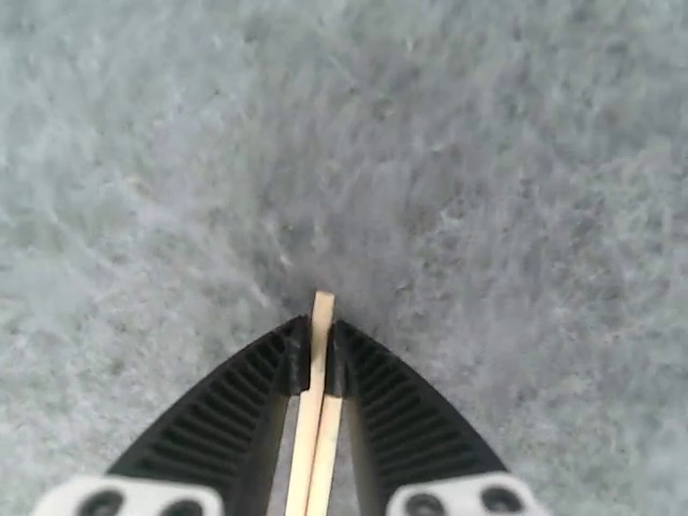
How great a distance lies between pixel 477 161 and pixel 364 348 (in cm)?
4.9

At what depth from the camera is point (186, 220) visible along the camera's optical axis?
0.393ft

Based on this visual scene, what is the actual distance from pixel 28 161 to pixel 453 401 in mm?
122

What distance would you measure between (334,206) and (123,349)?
71 mm

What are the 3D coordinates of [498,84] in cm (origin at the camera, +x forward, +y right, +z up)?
(10.4, 3.4, 3.6)

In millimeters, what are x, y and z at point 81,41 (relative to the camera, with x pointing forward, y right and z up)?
(108, -57, 47)

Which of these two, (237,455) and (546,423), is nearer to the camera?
(237,455)

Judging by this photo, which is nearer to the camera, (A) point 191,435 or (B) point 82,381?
(A) point 191,435

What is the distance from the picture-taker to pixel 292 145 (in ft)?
0.366

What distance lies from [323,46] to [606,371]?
102 mm

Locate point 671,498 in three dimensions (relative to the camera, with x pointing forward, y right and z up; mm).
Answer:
(131, 90, -66)

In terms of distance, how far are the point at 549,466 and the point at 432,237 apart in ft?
0.234

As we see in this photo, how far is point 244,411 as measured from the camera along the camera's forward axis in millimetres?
97

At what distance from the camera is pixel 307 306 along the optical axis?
12.5cm

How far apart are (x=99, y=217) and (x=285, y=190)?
0.047m

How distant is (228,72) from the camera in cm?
10.8

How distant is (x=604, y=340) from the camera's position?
4.68 inches

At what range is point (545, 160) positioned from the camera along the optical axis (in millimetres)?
108

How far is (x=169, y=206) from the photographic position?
0.119 meters

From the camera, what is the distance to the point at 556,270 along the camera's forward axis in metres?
0.115
